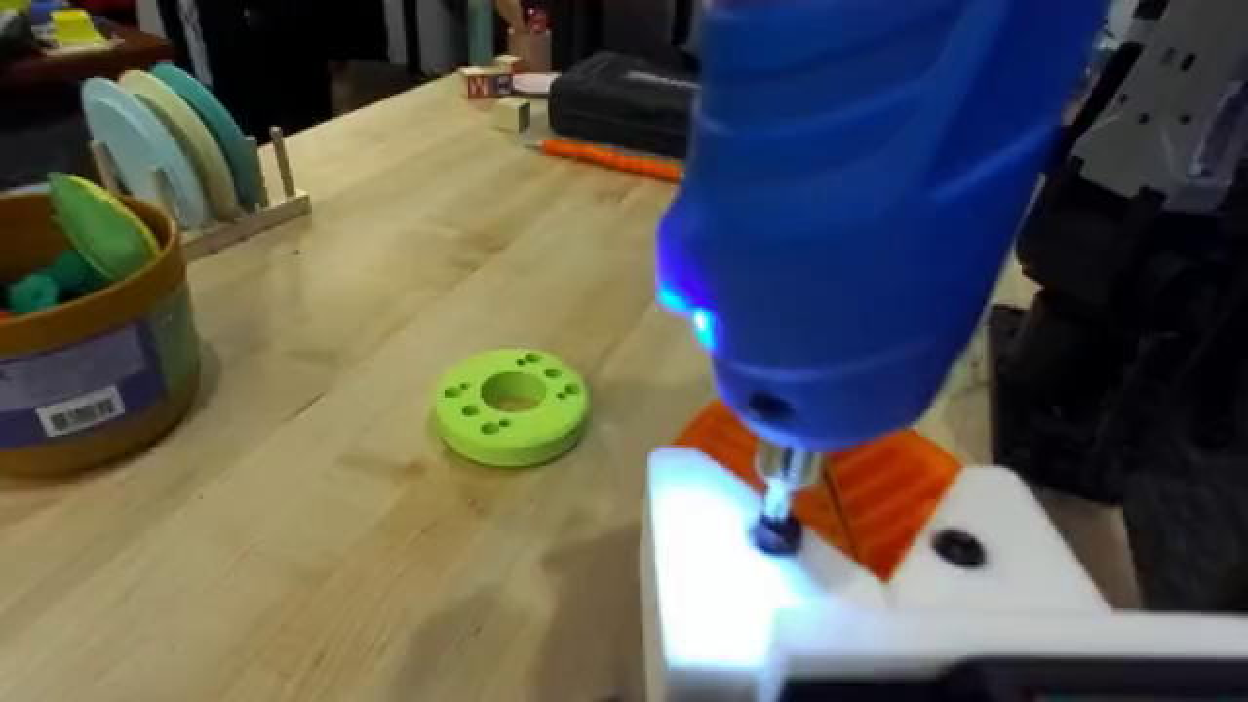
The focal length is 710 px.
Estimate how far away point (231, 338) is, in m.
0.462
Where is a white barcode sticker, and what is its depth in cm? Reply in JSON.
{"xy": [92, 408], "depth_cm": 34.0}
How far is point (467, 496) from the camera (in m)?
0.370
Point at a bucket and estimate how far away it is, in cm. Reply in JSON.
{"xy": [98, 353], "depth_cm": 33.1}
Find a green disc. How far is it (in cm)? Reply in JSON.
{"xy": [513, 392], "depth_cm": 42.6}
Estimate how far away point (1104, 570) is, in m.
0.363
